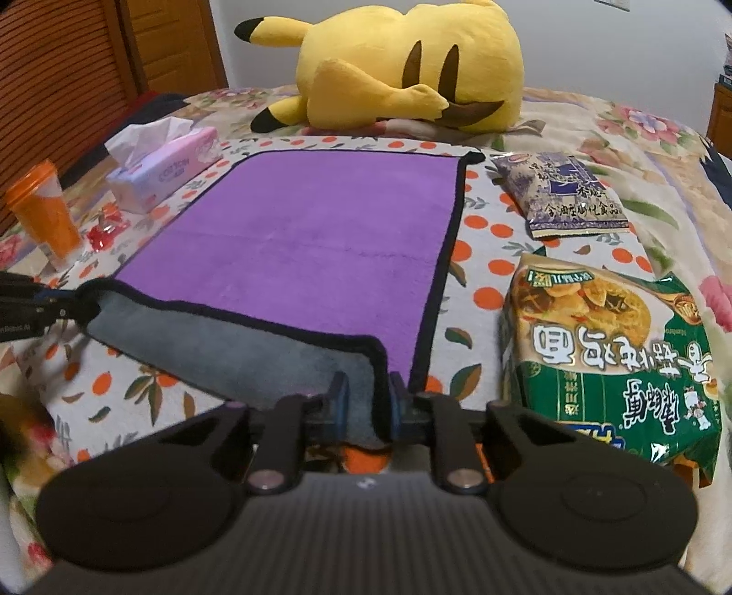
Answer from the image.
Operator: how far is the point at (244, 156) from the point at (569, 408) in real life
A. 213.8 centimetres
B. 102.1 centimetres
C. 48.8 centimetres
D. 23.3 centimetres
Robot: C.
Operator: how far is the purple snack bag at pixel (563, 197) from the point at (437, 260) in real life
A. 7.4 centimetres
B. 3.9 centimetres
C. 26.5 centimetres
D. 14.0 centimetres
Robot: D.
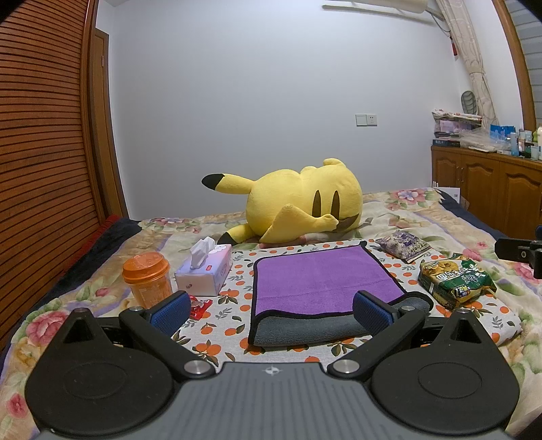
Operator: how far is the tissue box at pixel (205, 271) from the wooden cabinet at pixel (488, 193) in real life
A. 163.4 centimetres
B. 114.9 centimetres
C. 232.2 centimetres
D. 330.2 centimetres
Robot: A.
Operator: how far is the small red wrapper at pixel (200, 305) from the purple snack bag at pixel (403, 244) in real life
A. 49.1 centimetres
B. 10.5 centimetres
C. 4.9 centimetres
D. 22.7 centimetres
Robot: A.
